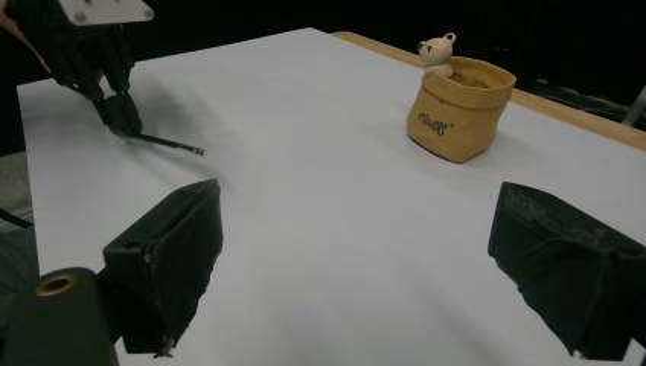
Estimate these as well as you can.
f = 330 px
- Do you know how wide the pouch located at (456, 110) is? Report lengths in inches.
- 3.0 inches
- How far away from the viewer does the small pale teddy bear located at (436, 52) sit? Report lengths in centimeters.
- 28.5 centimeters
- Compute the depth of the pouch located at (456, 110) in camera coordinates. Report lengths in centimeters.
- 28.8 centimeters
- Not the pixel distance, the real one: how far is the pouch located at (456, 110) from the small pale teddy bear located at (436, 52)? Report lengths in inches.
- 2.1 inches
